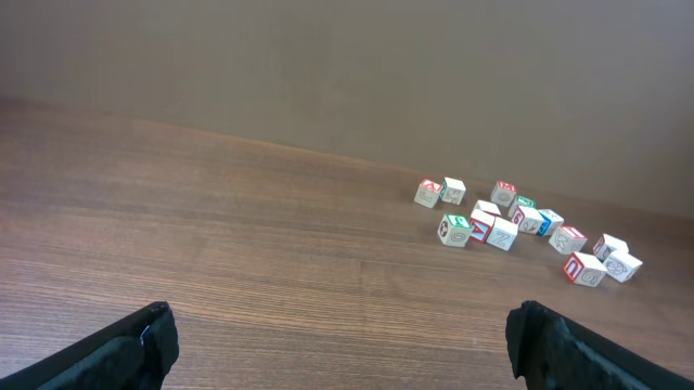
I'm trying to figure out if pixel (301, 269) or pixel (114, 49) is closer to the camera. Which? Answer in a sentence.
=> Pretty sure it's pixel (301, 269).
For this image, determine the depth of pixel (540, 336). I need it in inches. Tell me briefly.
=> Depth: 3.3 inches.
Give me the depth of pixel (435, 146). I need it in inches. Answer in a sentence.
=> The camera is 24.8 inches from pixel (435, 146).
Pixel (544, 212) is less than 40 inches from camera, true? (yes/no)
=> yes
